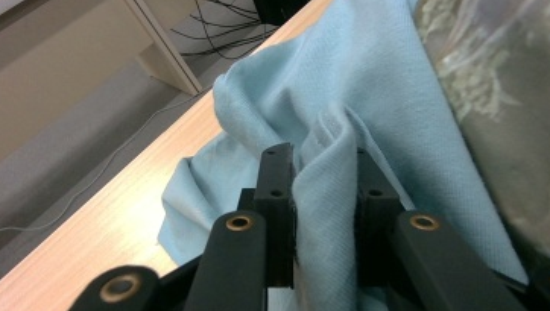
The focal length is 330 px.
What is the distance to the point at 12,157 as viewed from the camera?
2.056 meters

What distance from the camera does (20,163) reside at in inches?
77.71

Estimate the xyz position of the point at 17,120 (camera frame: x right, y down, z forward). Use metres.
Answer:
(-0.927, -0.127, 1.211)

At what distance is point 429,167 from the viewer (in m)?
0.083

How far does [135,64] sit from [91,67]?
1024 millimetres

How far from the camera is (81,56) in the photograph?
1276mm

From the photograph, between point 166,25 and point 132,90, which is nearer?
point 166,25

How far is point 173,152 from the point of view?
0.329 m

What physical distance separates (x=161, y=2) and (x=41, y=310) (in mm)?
1397

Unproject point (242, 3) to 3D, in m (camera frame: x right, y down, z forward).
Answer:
(-0.150, -0.707, 1.518)

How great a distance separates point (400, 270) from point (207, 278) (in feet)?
0.132

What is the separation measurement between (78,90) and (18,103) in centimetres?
19.4

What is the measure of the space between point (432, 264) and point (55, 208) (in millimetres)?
1839

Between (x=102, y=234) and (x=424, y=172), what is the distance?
28.8 cm

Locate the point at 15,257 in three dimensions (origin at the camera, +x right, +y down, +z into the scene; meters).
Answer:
(-1.094, 0.430, 1.437)

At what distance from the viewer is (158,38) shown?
144.8cm

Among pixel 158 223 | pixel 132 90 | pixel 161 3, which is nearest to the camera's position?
pixel 158 223

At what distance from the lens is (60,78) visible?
1252 mm

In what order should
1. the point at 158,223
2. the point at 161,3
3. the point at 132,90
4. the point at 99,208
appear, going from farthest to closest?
the point at 132,90
the point at 161,3
the point at 99,208
the point at 158,223

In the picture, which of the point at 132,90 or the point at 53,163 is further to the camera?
the point at 132,90

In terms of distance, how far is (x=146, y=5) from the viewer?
4.438 feet

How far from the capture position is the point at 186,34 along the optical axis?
6.112 feet

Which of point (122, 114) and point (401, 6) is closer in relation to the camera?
point (401, 6)
